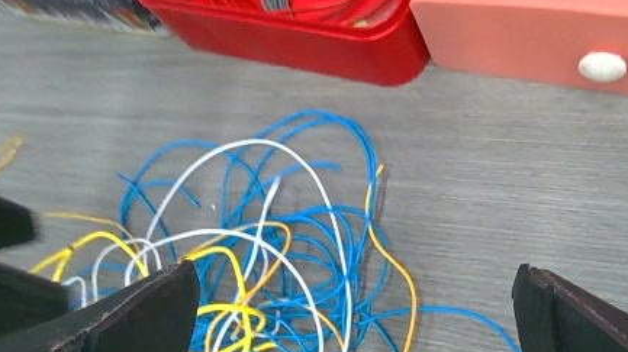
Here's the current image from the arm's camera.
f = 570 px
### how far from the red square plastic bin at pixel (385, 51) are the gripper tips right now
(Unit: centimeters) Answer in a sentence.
The straight-line distance between the gripper tips and the red square plastic bin at pixel (385, 51) is 18.5 centimeters.

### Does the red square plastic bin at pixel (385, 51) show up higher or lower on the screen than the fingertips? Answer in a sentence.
The red square plastic bin at pixel (385, 51) is higher in the shot.

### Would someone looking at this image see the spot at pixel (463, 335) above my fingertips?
No.

